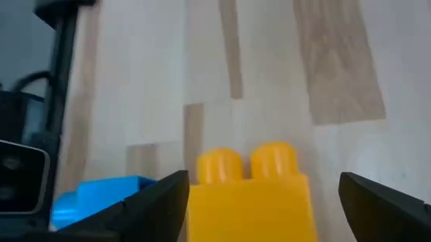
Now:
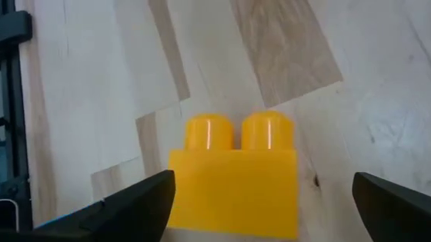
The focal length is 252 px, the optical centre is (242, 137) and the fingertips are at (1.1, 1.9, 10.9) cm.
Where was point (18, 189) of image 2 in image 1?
[48, 143]
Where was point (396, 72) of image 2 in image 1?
out of view
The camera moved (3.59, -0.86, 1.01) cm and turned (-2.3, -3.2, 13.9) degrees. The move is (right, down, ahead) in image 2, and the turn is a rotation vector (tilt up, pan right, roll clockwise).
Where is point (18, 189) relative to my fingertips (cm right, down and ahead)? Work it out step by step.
In image 1: (48, 143)
Lens distortion: small
Corrected for the turn = (48, 143) rotated by (2.3, 3.2, -13.9) degrees = (76, 176)
Disparity in x = 76 − 18 = 58 px
Pixels from centre = 76 − 242 = -166 px
Depth = (focal length × move right − pixels from centre × move ahead) / disparity = (252 × 3.59 − (-166) × 1.01) / 58 = (904.68 − (-167.66)) / 58 = 1072.34 / 58 = 18.5 cm
Right of the camera = (x − centre x) × depth / focal length = (18 − 242) × 18.5 / 252 = -16.4 cm
Down from the camera = (y − centre y) × depth / focal length = (189 − 137) × 18.5 / 252 = 3.8 cm
Offset = (right, down, depth) − fingertips = (-16.4, 3.8, 18.5) − (1.1, 1.9, 10.9) = (-17.5, 1.9, 7.6) cm
Would the fingertips close on that exact spot? no
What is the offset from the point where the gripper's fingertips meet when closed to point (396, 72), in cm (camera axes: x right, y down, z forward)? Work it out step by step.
In image 1: out of view, so can't triangulate
Depth by eye ≈ 13.4 cm
Right of the camera = (x − centre x) × depth / focal length = (396 − 242) × 13.4 / 252 = 8.2 cm
Down from the camera = (y − centre y) × depth / focal length = (72 − 137) × 13.4 / 252 = -3.5 cm
Offset = (right, down, depth) − fingertips = (8.2, -3.5, 13.4) − (1.1, 1.9, 10.9) = (7.1, -5.4, 2.5) cm
Would the fingertips close on that exact spot? no
